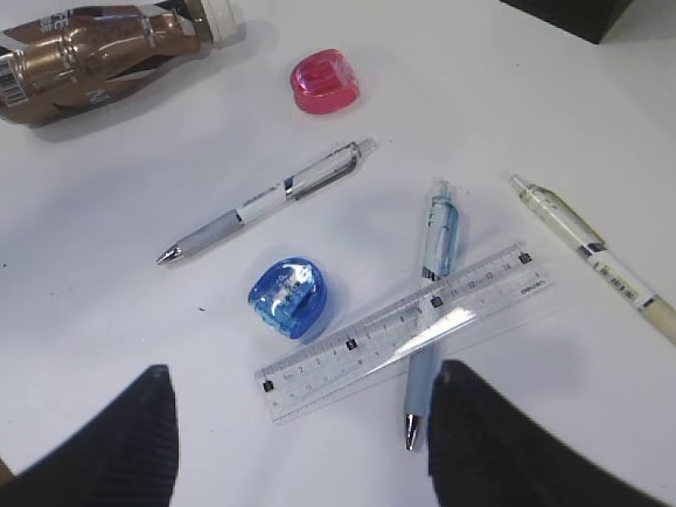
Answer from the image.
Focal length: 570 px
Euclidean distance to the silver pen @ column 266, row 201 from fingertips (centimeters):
22.9
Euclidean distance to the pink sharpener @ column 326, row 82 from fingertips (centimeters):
27.7
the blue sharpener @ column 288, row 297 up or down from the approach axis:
down
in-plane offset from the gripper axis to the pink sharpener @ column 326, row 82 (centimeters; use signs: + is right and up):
(2.3, 2.4)
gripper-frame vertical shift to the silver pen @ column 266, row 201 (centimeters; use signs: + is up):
-3.7
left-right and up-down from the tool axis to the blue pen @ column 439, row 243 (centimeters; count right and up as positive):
(8.1, -5.0)
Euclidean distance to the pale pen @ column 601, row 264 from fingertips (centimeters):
23.6
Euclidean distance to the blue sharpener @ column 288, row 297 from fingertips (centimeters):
18.5
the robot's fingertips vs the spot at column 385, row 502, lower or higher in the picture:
higher
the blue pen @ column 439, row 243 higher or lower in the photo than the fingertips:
higher
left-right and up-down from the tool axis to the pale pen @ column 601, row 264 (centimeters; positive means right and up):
(15.9, -5.3)
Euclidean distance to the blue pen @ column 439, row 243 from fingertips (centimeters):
21.0
